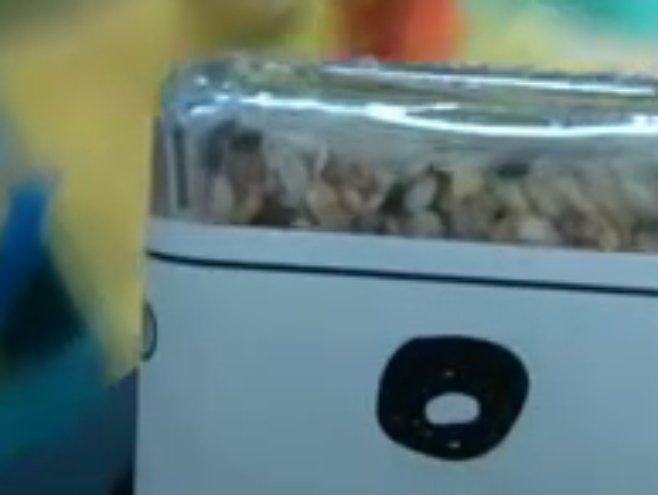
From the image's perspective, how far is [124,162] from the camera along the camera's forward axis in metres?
0.505

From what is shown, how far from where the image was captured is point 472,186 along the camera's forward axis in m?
0.071

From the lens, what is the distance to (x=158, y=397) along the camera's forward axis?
71 millimetres

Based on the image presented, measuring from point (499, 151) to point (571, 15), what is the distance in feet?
1.539

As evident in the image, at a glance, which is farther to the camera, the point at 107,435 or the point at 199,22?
the point at 199,22

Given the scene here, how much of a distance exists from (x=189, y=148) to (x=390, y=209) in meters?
0.014

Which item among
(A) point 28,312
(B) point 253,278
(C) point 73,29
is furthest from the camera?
(C) point 73,29

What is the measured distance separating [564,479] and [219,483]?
0.022 meters

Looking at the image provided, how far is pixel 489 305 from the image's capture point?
0.070 meters

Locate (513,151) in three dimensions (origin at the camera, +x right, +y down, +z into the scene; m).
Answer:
(0.012, -0.006, 0.071)

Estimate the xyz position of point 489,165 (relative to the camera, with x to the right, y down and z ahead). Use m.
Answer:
(0.010, -0.005, 0.071)

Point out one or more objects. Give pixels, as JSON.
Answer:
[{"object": "glass seasoning jar", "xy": [468, 476]}]

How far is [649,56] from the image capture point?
19.45 inches

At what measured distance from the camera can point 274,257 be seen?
7.0cm

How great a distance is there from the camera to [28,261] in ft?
1.314

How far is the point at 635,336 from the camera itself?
7.0cm

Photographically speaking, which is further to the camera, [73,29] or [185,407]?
[73,29]
